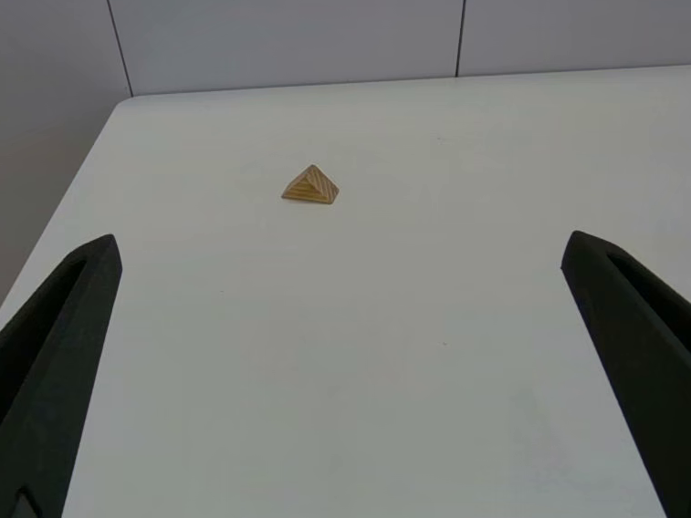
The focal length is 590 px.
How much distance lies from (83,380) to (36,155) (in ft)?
2.591

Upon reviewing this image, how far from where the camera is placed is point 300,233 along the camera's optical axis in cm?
48.8

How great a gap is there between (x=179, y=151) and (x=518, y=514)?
0.465 m

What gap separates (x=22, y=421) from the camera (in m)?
0.071

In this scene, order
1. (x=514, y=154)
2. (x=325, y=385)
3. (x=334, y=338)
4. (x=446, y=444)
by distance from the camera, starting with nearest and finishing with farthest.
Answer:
(x=446, y=444) → (x=325, y=385) → (x=334, y=338) → (x=514, y=154)

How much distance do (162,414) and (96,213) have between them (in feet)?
0.796

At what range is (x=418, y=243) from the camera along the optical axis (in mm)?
474

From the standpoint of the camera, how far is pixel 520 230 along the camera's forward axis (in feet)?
1.590

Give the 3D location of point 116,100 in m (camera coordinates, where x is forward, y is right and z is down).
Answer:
(0.730, -0.290, -0.200)

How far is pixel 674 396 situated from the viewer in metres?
0.089

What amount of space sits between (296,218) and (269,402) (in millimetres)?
194

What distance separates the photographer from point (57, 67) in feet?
2.291

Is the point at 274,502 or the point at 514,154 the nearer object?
the point at 274,502

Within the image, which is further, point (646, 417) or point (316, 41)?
point (316, 41)

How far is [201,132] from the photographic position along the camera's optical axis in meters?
0.633

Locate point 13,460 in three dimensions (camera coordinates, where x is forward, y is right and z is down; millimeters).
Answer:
(68, -40, 24)

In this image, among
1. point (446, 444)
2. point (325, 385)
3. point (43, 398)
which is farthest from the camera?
point (325, 385)

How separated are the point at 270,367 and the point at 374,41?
1.538 feet

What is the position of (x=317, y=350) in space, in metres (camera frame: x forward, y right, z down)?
(0.387, -0.019, 0.061)

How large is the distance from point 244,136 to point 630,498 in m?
0.478

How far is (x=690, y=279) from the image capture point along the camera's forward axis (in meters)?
0.436

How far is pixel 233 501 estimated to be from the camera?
304mm
